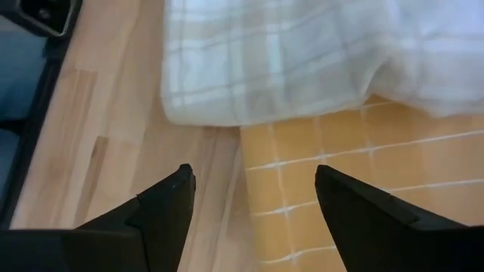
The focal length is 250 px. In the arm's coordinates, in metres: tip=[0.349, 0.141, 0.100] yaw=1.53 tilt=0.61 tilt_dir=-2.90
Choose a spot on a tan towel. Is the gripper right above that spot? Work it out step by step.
Tan towel: pixel (342, 142)
Spot straight below the gripper: (273, 183)
Error right in the image ≈ 0.051 m
Error up in the image ≈ 0.029 m
Image right, in the arm's axes = (cos(yaw), sin(yaw)) = (cos(1.53), sin(1.53)) = (0.041, 0.999)
Image up, in the arm's axes = (-sin(yaw), cos(yaw)) = (-0.999, 0.041)
Move = error right × image right + error up × image up = 0.051 × (0.041, 0.999) + 0.029 × (-0.999, 0.041) = (-0.027, 0.052) m
Goal = tip + move = (0.349, 0.141) + (-0.027, 0.052) = (0.322, 0.193) m
Length of the move = √((-0.027)² + 0.052²) = 0.059 m
Lined up (within 0.02 m)? 0.059 ≥ 0.02, so no
